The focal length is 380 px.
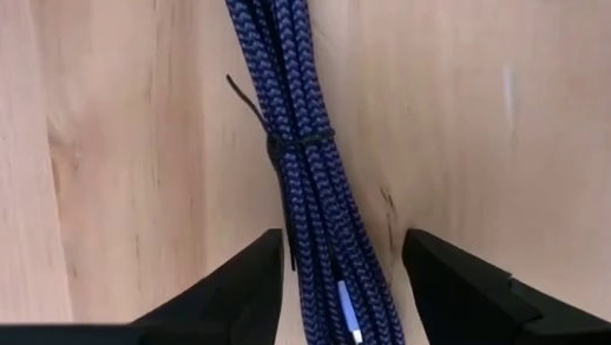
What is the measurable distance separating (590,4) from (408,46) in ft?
0.139

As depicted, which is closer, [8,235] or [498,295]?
[498,295]

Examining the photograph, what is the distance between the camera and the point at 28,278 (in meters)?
0.124

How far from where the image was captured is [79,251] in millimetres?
119

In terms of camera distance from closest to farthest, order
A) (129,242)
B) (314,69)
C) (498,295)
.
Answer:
1. (498,295)
2. (314,69)
3. (129,242)

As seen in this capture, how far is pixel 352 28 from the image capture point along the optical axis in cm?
9.6

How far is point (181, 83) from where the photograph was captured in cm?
10.4

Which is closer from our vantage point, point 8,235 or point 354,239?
point 354,239

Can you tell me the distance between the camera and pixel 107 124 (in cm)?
11.0

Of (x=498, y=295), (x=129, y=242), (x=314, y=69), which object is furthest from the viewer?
(x=129, y=242)

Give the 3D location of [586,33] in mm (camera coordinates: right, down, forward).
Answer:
(67, -33, 89)

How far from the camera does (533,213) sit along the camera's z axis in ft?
0.323

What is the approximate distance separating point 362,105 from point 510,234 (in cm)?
5.2

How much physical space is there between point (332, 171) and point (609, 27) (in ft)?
0.241

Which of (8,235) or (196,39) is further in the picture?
(8,235)

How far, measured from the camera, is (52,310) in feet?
0.409

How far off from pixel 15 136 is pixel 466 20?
0.421ft

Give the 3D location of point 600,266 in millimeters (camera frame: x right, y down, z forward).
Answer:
(79, 25, 99)

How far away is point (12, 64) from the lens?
4.34 inches

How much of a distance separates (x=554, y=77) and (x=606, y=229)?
4.2 centimetres

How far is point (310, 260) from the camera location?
9.7 cm

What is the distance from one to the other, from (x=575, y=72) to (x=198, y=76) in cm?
9.4

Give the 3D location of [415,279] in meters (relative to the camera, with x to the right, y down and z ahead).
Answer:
(0.029, 0.028, 0.098)
